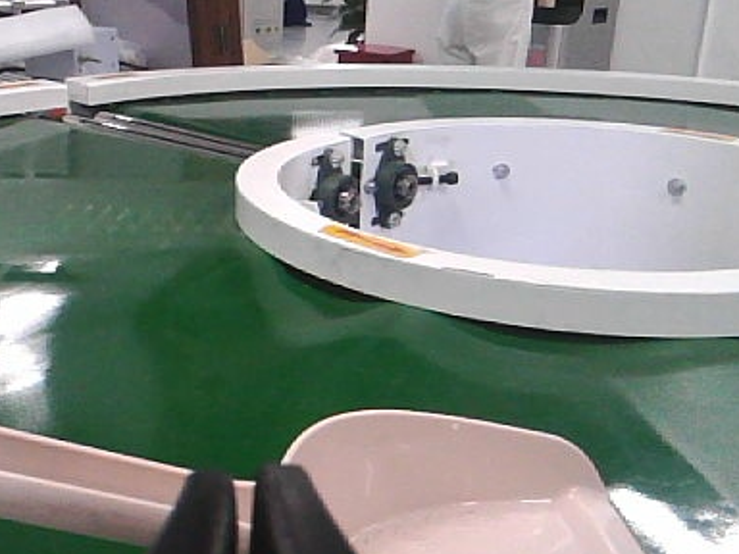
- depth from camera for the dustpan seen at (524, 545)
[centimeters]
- 41.4 cm
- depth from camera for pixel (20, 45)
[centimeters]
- 168.8 cm
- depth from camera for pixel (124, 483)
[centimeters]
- 30.1 cm
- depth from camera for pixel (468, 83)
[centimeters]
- 168.0 cm
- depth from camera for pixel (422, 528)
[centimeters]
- 41.8 cm
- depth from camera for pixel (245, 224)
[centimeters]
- 78.4 cm
